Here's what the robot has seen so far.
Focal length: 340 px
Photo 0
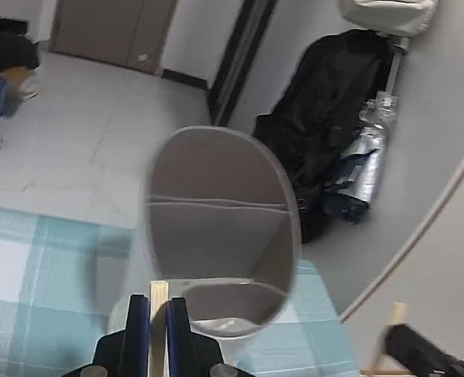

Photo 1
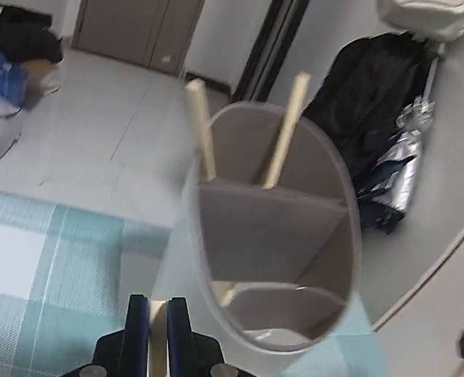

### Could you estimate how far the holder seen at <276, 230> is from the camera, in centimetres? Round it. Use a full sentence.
The z-distance from the camera to the holder seen at <276, 230> is 20 cm.

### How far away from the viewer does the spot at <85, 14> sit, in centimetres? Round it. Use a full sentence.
The picture puts the spot at <85, 14> at a depth of 209 cm.

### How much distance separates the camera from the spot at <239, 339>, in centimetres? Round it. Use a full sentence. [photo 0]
The depth of the spot at <239, 339> is 19 cm.

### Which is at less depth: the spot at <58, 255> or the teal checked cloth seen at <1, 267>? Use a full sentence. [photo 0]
Between the spot at <58, 255> and the teal checked cloth seen at <1, 267>, the one that comes first in depth is the teal checked cloth seen at <1, 267>.

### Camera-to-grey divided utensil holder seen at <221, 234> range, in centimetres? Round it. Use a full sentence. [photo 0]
The distance from the camera to the grey divided utensil holder seen at <221, 234> is 23 cm.

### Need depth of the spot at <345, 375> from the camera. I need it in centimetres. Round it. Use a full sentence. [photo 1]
Along the camera's viewing axis, the spot at <345, 375> is 28 cm out.

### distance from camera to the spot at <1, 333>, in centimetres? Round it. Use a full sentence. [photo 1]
The spot at <1, 333> lies at roughly 18 cm from the camera.

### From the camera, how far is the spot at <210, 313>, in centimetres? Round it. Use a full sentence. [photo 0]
The scene depth at the spot at <210, 313> is 20 cm.

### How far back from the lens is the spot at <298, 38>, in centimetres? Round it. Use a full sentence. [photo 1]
The spot at <298, 38> appears at a camera distance of 110 cm.

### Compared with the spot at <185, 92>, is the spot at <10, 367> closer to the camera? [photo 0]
Yes

